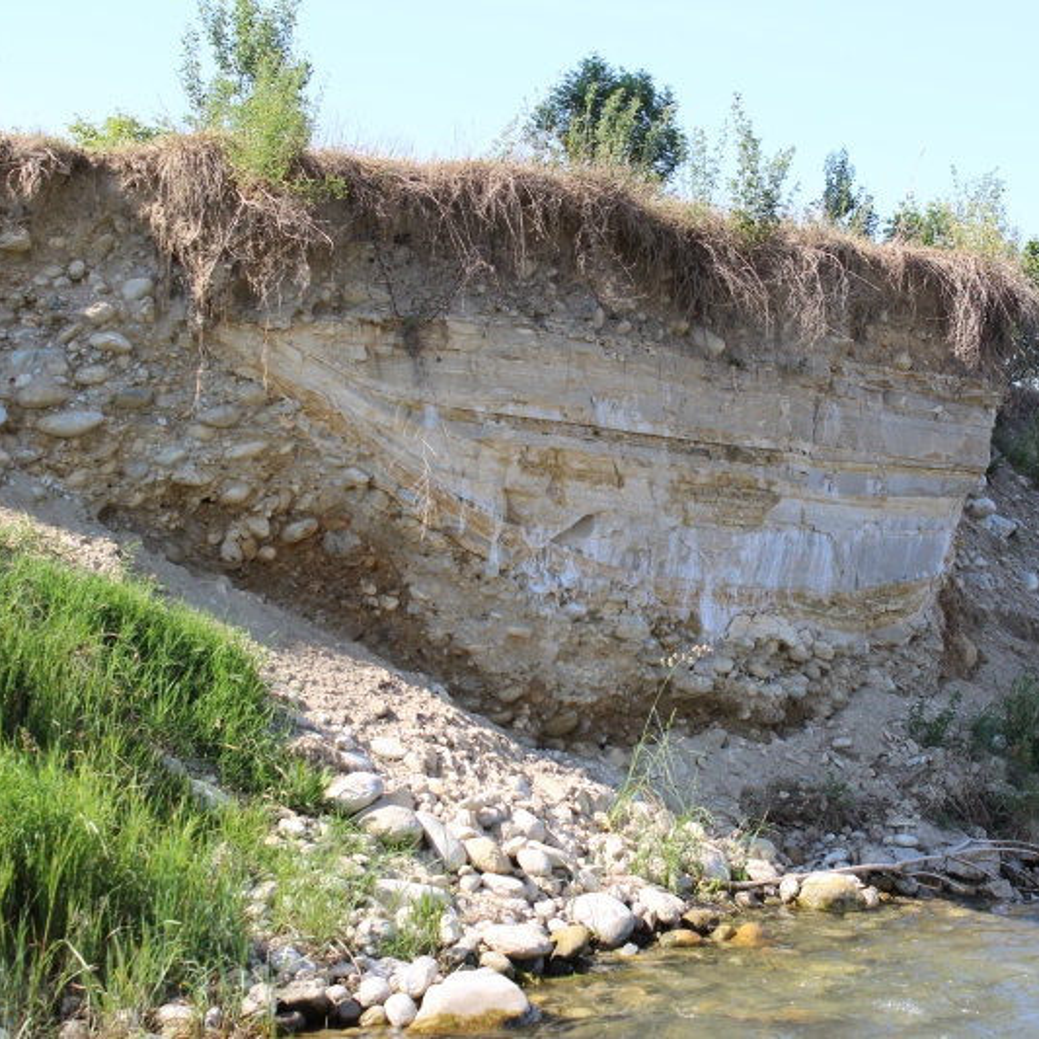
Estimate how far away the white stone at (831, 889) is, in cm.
633.6
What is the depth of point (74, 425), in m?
6.527
